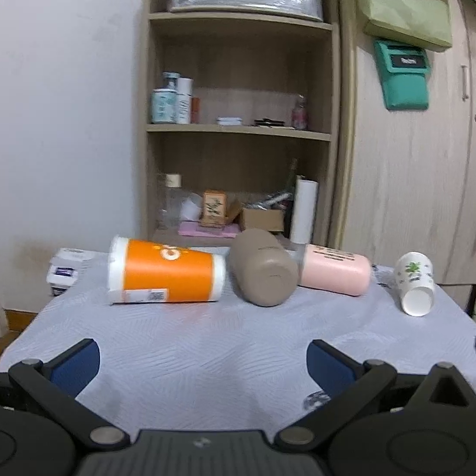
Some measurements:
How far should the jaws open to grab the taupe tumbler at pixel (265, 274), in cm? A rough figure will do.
8 centimeters.
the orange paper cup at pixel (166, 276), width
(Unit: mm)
71 millimeters.
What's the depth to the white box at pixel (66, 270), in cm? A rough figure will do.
100 centimeters.
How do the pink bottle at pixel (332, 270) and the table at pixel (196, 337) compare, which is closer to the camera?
The table.
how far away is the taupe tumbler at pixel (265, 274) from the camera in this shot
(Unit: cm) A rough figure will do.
39 centimeters.
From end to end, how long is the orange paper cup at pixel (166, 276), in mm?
142 millimeters.
